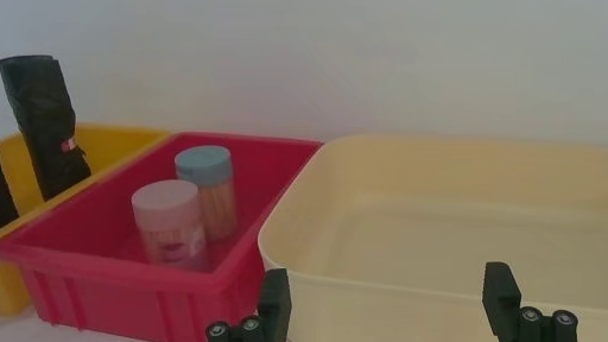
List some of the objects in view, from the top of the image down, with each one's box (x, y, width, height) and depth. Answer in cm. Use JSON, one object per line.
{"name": "blue lidded jar", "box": [175, 145, 63, 96], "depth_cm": 41.5}
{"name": "pink lidded jar", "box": [132, 179, 76, 92], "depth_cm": 34.9}

